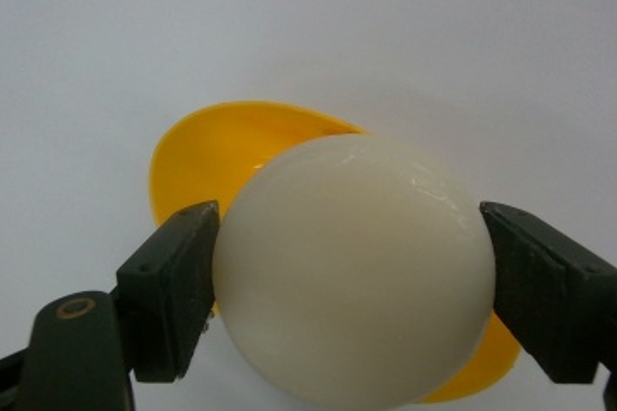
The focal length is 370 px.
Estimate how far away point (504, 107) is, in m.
0.154
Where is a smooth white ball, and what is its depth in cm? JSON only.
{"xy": [355, 266], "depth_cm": 8.3}
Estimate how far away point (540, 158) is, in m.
0.152
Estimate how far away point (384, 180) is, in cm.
8.1
